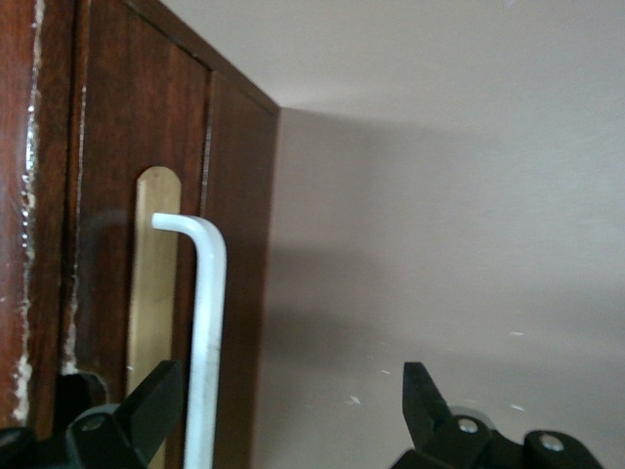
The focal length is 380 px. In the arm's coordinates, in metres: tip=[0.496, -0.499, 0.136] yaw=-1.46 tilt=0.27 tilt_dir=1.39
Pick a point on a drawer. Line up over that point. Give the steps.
Drawer: at (108, 195)
Going straight down, the gripper lands at: (350, 312)
Offset right in the image ≈ -0.061 m
Offset up in the image ≈ 0.080 m
Image right, in the arm's axes = (cos(yaw), sin(yaw)) = (cos(-1.46), sin(-1.46)) = (0.111, -0.994)
Image up, in the arm's axes = (-sin(yaw), cos(yaw)) = (0.994, 0.111)
Move = offset right × image right + offset up × image up = -0.061 × (0.111, -0.994) + 0.080 × (0.994, 0.111) = (0.073, 0.070) m
Goal = tip + move = (0.496, -0.499) + (0.073, 0.070) = (0.569, -0.429) m
Length of the move = √(0.073² + 0.070²) = 0.101 m
Lined up already (within 0.02 m)? 0.101 ≥ 0.02, so no
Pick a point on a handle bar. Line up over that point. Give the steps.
Handle bar: at (207, 323)
Going straight down, the gripper lands at: (350, 312)
Offset right in the image ≈ -0.034 m
Offset up in the image ≈ 0.026 m (measured in the arm's xy plane; from this camera angle, the point appears below the landing spot)
Image right, in the arm's axes = (cos(yaw), sin(yaw)) = (cos(-1.46), sin(-1.46)) = (0.111, -0.994)
Image up, in the arm's axes = (-sin(yaw), cos(yaw)) = (0.994, 0.111)
Move = offset right × image right + offset up × image up = -0.034 × (0.111, -0.994) + 0.026 × (0.994, 0.111) = (0.022, 0.037) m
Goal = tip + move = (0.496, -0.499) + (0.022, 0.037) = (0.518, -0.462) m
Length of the move = √(0.022² + 0.037²) = 0.043 m
Lined up already (within 0.02 m)? 0.043 ≥ 0.02, so no
